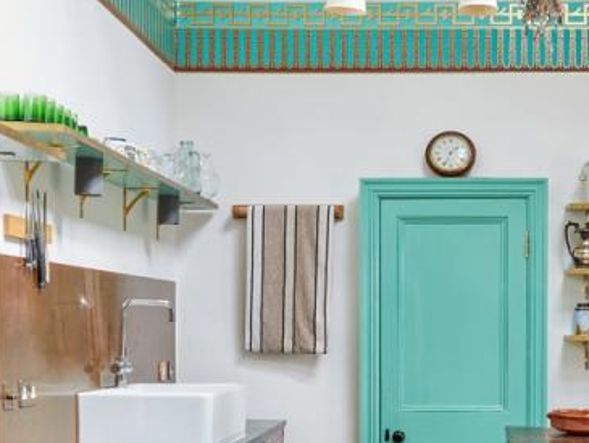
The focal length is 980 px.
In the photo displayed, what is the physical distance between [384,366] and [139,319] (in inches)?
54.7

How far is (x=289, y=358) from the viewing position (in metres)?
5.66

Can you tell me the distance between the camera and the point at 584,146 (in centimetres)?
556

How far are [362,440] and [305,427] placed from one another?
352 millimetres

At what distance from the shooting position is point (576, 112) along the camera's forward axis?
5.60 meters

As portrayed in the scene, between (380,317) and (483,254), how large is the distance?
689mm

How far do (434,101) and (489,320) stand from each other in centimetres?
131

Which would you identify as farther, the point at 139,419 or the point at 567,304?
the point at 567,304

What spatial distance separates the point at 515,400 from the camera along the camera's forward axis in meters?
5.39

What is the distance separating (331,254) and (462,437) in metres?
1.28

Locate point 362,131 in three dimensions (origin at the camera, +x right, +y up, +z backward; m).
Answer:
(0.40, 0.51, -5.78)

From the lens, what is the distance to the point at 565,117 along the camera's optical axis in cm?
560

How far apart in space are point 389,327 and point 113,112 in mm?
1863

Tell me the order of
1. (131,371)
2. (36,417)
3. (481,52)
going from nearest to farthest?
(36,417)
(131,371)
(481,52)

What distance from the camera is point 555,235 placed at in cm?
549

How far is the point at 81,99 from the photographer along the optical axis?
448cm

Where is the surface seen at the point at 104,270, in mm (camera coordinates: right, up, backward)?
(-844, -231, -4589)

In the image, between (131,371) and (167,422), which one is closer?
(167,422)

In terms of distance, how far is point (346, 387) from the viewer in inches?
220

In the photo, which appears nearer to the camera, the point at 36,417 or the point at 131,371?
the point at 36,417

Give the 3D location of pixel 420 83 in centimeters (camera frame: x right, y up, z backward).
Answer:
(74, 80, -577)

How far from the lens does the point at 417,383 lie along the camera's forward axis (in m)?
5.47

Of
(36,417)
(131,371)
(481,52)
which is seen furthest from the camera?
(481,52)
